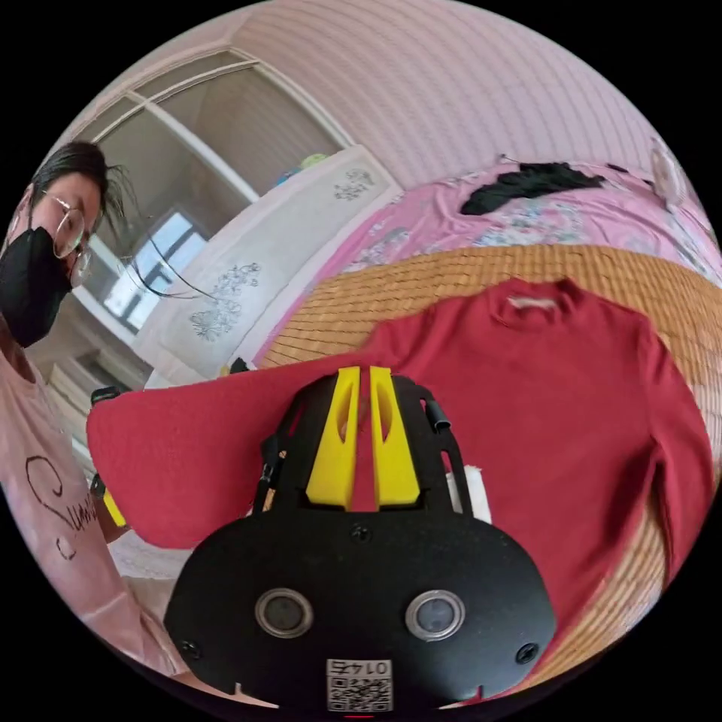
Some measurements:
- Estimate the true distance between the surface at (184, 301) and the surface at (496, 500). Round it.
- roughly 1.14 meters
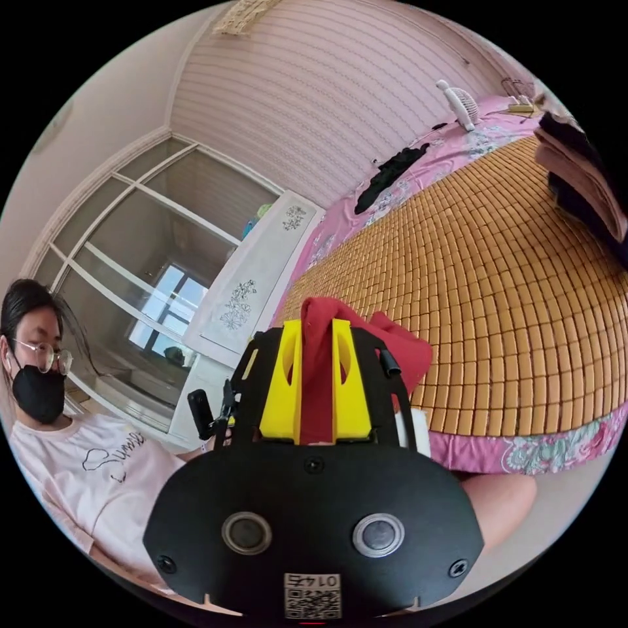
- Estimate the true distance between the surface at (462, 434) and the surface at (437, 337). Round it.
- roughly 0.18 meters
